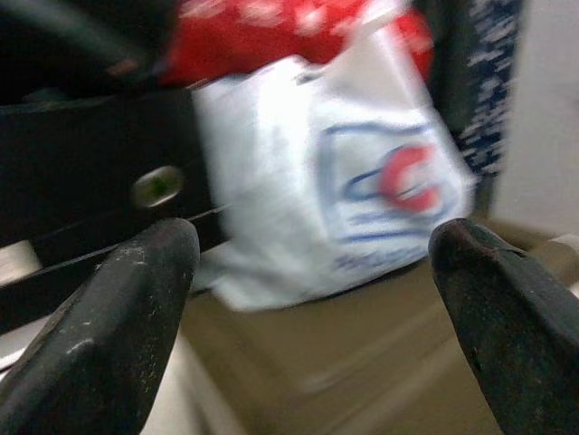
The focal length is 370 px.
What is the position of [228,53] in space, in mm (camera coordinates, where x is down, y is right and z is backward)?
(-158, -60, -351)

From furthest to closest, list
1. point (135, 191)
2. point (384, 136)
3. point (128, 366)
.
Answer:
point (384, 136)
point (135, 191)
point (128, 366)

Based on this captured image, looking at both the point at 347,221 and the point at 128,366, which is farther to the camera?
the point at 347,221

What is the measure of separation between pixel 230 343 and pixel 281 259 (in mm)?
78

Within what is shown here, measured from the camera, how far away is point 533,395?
62 millimetres

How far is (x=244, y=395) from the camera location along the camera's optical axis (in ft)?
0.800

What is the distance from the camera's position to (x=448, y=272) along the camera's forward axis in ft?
0.302

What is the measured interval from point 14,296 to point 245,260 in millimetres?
150

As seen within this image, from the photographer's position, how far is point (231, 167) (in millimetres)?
300

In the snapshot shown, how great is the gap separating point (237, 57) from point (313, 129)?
0.120m

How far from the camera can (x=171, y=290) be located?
0.265 ft

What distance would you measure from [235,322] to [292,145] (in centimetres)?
15.5

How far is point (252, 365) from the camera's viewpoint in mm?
267

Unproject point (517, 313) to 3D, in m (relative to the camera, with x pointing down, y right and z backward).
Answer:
(0.017, 0.040, -0.065)

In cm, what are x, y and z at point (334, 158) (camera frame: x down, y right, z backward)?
(-4.8, 3.5, -29.8)

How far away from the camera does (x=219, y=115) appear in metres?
0.327

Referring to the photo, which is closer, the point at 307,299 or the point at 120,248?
the point at 120,248

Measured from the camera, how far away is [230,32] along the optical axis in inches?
13.43

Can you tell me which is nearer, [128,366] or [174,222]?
[128,366]

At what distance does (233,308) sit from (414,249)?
0.170 meters

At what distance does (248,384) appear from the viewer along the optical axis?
0.252m

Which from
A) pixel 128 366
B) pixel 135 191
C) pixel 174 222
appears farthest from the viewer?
pixel 135 191

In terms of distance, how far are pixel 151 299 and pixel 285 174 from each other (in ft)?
0.748
